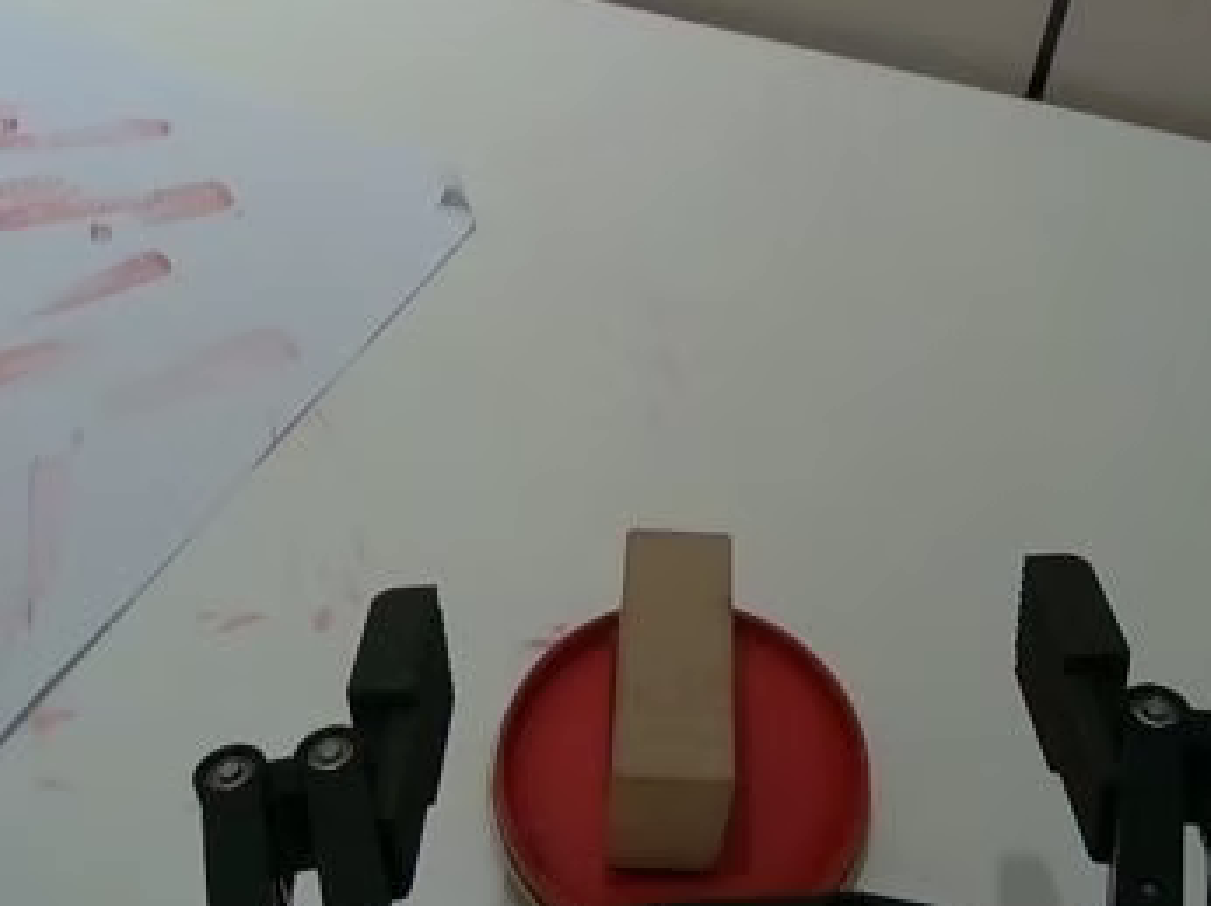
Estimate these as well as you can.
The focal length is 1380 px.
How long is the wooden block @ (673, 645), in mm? about 53 mm
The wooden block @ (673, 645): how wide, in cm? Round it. about 2 cm
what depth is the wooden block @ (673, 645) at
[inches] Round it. about 9 in
